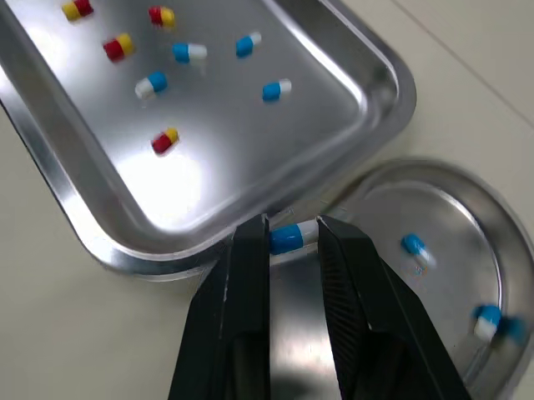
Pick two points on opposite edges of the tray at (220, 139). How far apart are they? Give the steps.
True size ≈ 19.9 cm
Edges: (23, 139), (387, 139)
Size in the image = 387 - 23 = 364 px
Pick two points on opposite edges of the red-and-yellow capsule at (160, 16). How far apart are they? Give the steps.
True size ≈ 1.8 cm
Edges: (150, 16), (174, 16)
Size in the image = 174 - 150 = 24 px
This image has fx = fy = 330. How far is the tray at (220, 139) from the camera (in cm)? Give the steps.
Distance = focal length · true size / size in the image = 330 · 19.9 / 364 = 18.0 cm
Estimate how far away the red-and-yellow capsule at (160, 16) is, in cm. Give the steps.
Distance = focal length · true size / size in the image = 330 · 1.8 / 24 = 24.8 cm
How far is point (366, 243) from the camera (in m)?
0.077
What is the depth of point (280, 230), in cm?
9.9
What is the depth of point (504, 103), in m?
0.239
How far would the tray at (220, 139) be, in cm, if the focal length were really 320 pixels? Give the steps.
Distance = focal length · true size / size in the image = 320 · 19.9 / 364 = 17.5 cm
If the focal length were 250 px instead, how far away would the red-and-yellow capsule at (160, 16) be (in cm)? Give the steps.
Distance = focal length · true size / size in the image = 250 · 1.8 / 24 = 18.8 cm
